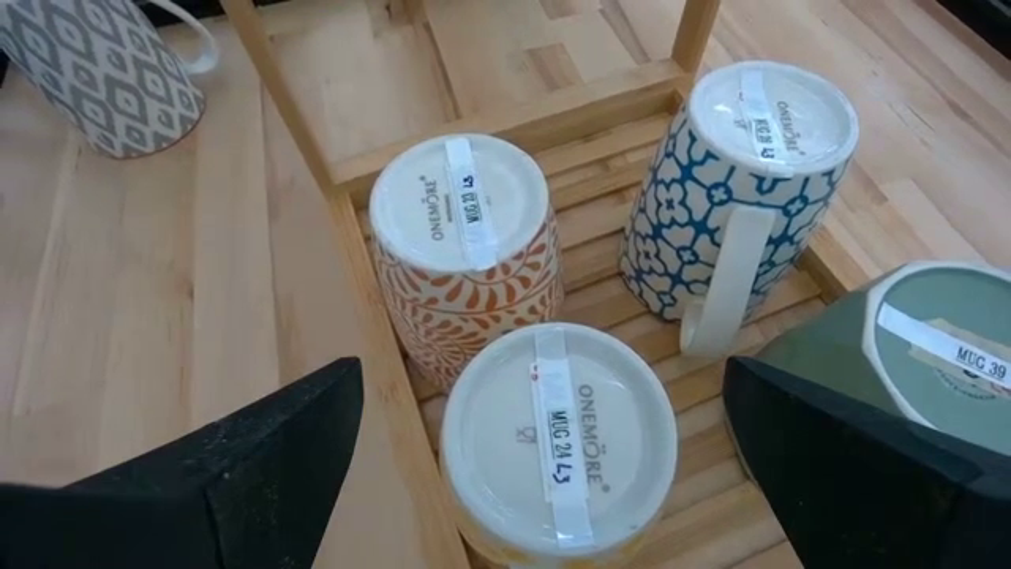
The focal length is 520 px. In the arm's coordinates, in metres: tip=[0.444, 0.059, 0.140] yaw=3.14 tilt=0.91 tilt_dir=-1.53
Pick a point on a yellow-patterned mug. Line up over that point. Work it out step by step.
Yellow-patterned mug: pixel (556, 435)
Where the gripper would land: (549, 428)
Gap right in the image ≈ 0.001 m
Gap up in the image ≈ -0.001 m
Image right, in the arm's axes = (cos(yaw), sin(yaw)) = (cos(3.14), sin(3.14)) = (-1.000, 0.002)
Image up, in the arm's axes = (-sin(yaw), cos(yaw)) = (-0.002, -1.000)
Move = gap right × image right + gap up × image up = 0.001 × (-1.000, 0.002) + (-0.001) × (-0.002, -1.000) = (-0.001, 0.001) m
Goal = tip + move = (0.444, 0.059) + (-0.001, 0.001) = (0.443, 0.060) m
Length of the move = √((-0.001)² + 0.001²) = 0.001 m
Already lined up (within 0.02 m)? 0.001 < 0.02, so yes
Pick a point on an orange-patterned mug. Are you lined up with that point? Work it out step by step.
Orange-patterned mug: pixel (466, 237)
Where the gripper would land: (549, 428)
Gap right in the image ≈ -0.025 m
Gap up in the image ≈ 0.065 m
Image right, in the arm's axes = (cos(yaw), sin(yaw)) = (cos(3.14), sin(3.14)) = (-1.000, 0.002)
Image up, in the arm's axes = (-sin(yaw), cos(yaw)) = (-0.002, -1.000)
Move = gap right × image right + gap up × image up = -0.025 × (-1.000, 0.002) + 0.065 × (-0.002, -1.000) = (0.025, -0.065) m
Goal = tip + move = (0.444, 0.059) + (0.025, -0.065) = (0.469, -0.006) m
Length of the move = √(0.025² + (-0.065)²) = 0.070 m
Lined up (within 0.02 m)? 0.070 ≥ 0.02, so no
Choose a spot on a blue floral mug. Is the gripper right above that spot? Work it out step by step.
Blue floral mug: pixel (743, 182)
Where the gripper would land: (549, 428)
Gap right in the image ≈ 0.076 m
Gap up in the image ≈ 0.092 m
Image right, in the arm's axes = (cos(yaw), sin(yaw)) = (cos(3.14), sin(3.14)) = (-1.000, 0.002)
Image up, in the arm's axes = (-sin(yaw), cos(yaw)) = (-0.002, -1.000)
Move = gap right × image right + gap up × image up = 0.076 × (-1.000, 0.002) + 0.092 × (-0.002, -1.000) = (-0.076, -0.092) m
Goal = tip + move = (0.444, 0.059) + (-0.076, -0.092) = (0.368, -0.033) m
Length of the move = √((-0.076)² + (-0.092)²) = 0.119 m
Lined up (within 0.02 m)? 0.119 ≥ 0.02, so no
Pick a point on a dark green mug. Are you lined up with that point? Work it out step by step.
Dark green mug: pixel (932, 373)
Where the gripper would land: (549, 428)
Gap right in the image ≈ 0.121 m
Gap up in the image ≈ 0.020 m
Image right, in the arm's axes = (cos(yaw), sin(yaw)) = (cos(3.14), sin(3.14)) = (-1.000, 0.002)
Image up, in the arm's axes = (-sin(yaw), cos(yaw)) = (-0.002, -1.000)
Move = gap right × image right + gap up × image up = 0.121 × (-1.000, 0.002) + 0.020 × (-0.002, -1.000) = (-0.121, -0.020) m
Goal = tip + move = (0.444, 0.059) + (-0.121, -0.020) = (0.323, 0.039) m
Length of the move = √((-0.121)² + (-0.020)²) = 0.123 m
Lined up (within 0.02 m)? 0.123 ≥ 0.02, so no
